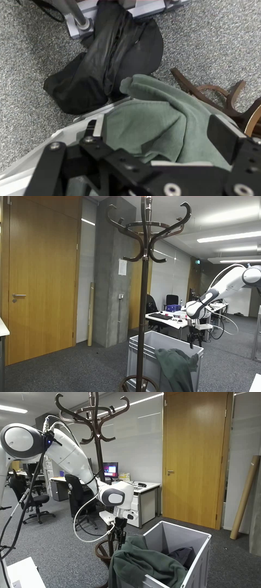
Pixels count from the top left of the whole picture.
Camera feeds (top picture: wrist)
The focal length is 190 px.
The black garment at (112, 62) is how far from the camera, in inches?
32
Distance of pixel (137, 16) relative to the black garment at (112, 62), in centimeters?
28
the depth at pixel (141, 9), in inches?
35
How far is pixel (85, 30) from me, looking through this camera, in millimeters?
854
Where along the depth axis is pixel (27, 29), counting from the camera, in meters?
0.96
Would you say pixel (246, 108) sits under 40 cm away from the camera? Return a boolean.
False
